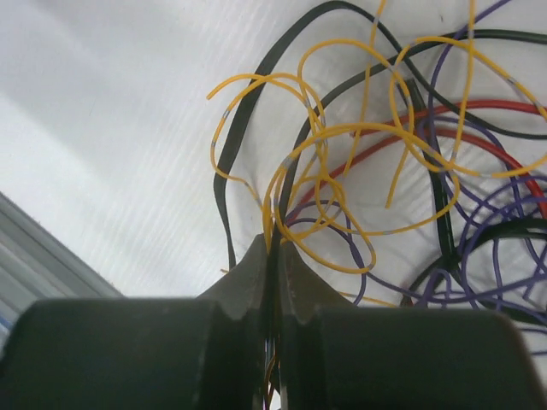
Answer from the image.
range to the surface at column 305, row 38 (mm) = 153
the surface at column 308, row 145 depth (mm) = 153
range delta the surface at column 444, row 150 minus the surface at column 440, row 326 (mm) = 118
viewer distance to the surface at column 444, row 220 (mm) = 156
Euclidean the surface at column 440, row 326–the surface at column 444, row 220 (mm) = 138
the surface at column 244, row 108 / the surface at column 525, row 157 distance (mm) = 128
